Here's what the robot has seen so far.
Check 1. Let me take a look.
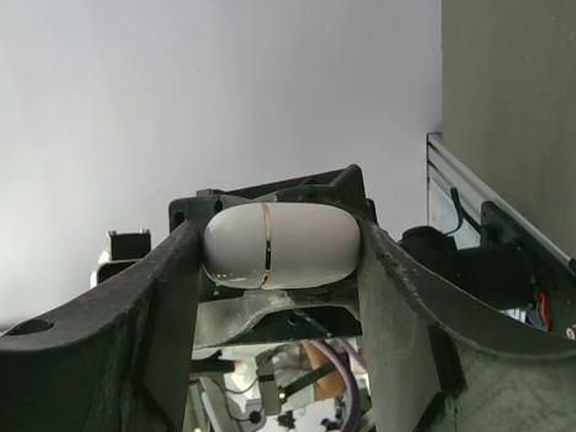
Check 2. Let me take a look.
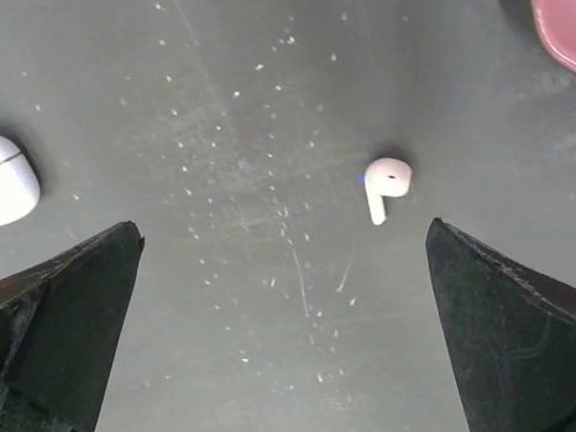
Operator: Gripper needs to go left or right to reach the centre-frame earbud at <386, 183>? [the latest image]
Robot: right
